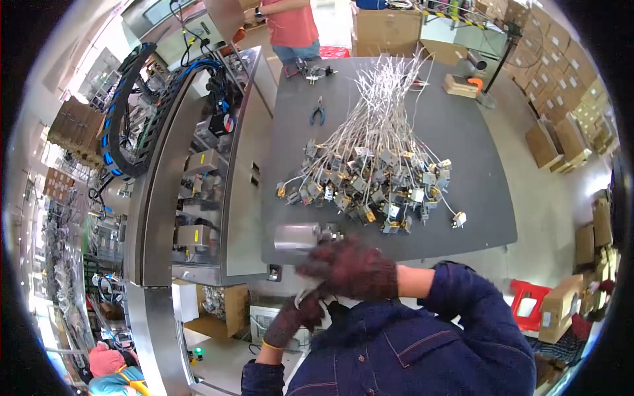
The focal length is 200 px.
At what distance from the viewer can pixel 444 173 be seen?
0.578m

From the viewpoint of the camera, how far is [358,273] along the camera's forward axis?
10.95 inches

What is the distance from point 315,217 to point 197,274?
815mm

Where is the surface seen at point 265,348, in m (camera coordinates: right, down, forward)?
(-0.108, 0.301, 0.326)

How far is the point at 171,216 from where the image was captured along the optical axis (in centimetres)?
55.3

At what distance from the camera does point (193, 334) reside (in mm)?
964

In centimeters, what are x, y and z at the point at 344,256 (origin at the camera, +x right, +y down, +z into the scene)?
(4.1, 8.5, 31.0)

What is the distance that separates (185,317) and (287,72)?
1.243 meters

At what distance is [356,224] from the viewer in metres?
0.615

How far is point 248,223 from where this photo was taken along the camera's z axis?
103.6 centimetres

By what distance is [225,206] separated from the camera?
818 mm

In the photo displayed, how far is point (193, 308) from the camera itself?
665mm

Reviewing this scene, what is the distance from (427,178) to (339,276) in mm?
410

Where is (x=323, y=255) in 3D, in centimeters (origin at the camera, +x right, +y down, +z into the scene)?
(0.9, 9.2, 34.0)

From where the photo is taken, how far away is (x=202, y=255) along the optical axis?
2.574 ft
